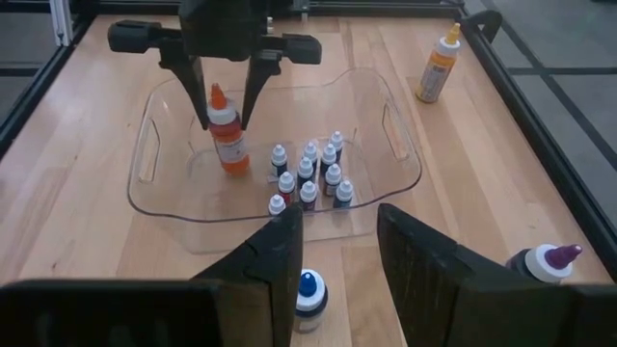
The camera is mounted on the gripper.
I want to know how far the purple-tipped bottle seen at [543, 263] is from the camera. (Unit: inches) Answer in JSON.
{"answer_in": 10.0}

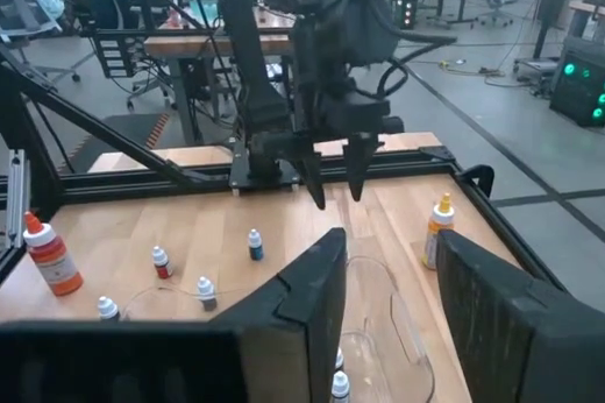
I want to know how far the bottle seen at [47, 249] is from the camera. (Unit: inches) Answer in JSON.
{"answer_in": 17.6}

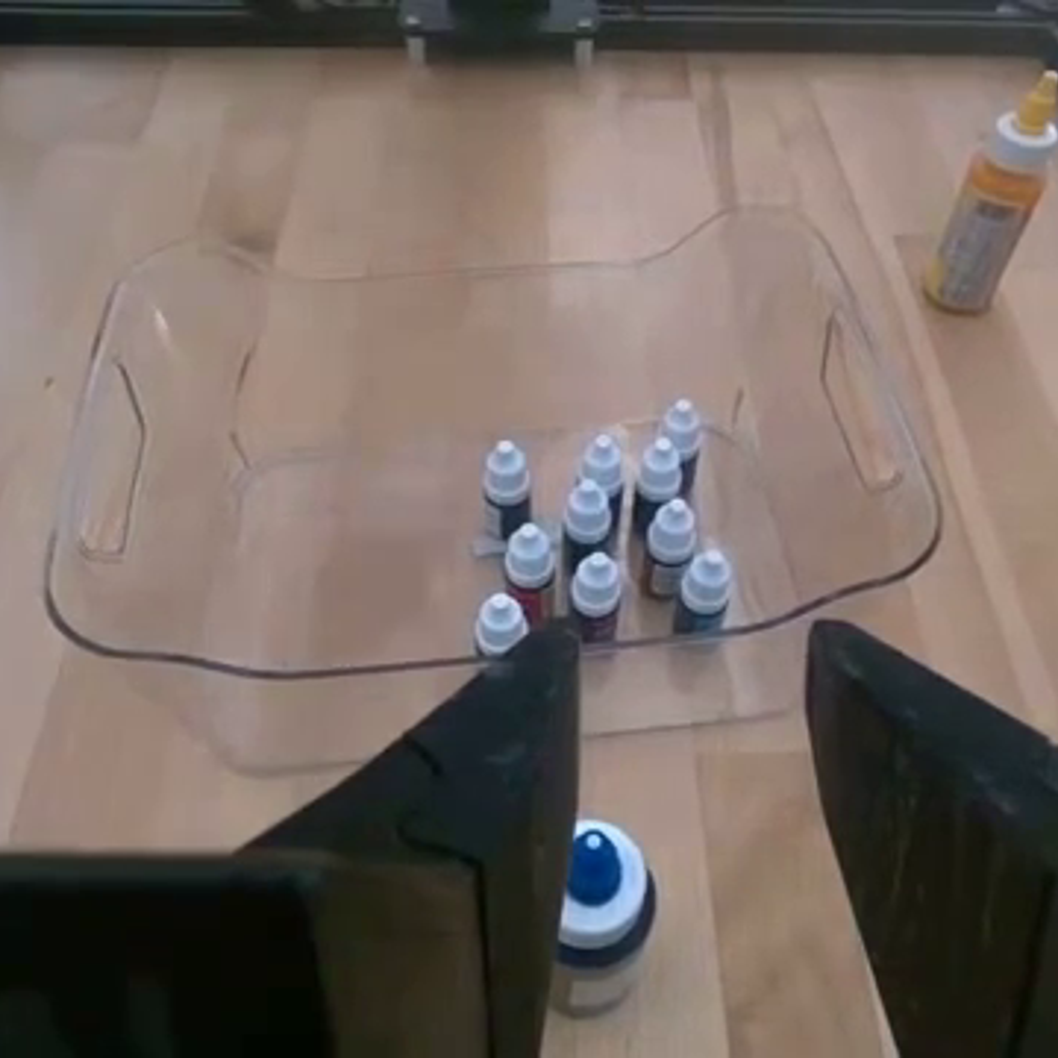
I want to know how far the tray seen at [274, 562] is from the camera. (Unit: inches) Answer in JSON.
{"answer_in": 15.2}

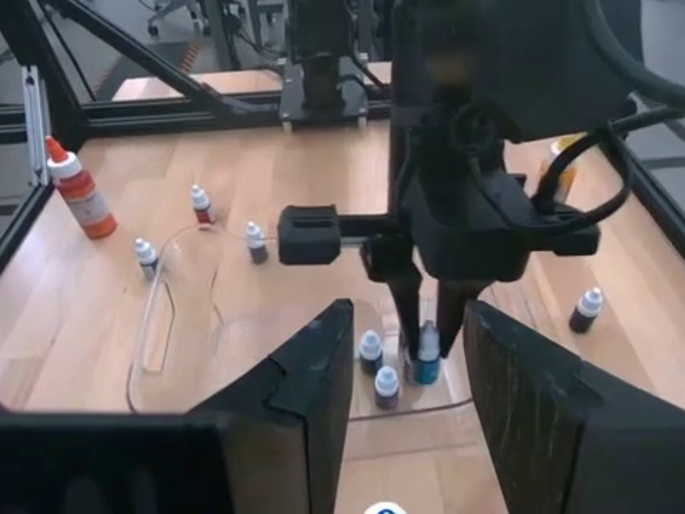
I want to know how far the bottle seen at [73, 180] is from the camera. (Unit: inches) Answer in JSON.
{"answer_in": 18.3}

